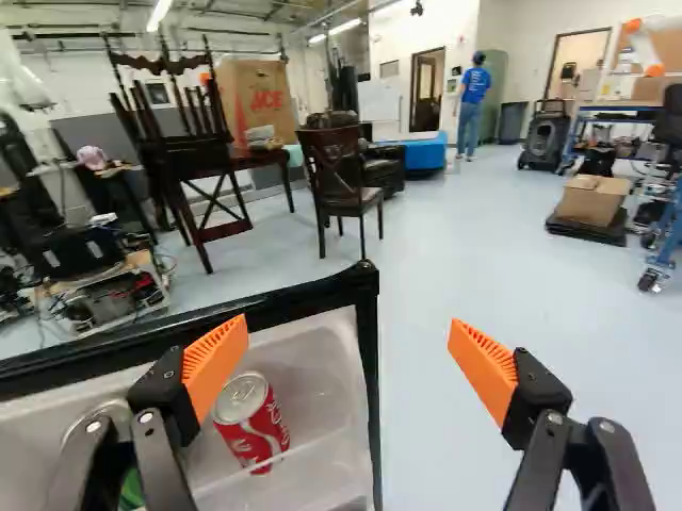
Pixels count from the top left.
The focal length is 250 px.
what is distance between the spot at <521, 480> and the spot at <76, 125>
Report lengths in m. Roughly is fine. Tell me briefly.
Close to 3.7 metres.
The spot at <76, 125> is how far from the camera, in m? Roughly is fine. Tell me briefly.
The depth is 2.3 metres.
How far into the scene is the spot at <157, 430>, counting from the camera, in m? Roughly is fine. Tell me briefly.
Its depth is about 0.1 metres.
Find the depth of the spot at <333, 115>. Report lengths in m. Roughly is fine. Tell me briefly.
Depth: 2.8 metres.
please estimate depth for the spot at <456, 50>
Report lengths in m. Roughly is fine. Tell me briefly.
The depth is 5.2 metres.
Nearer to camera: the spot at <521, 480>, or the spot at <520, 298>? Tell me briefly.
Going with the spot at <521, 480>.
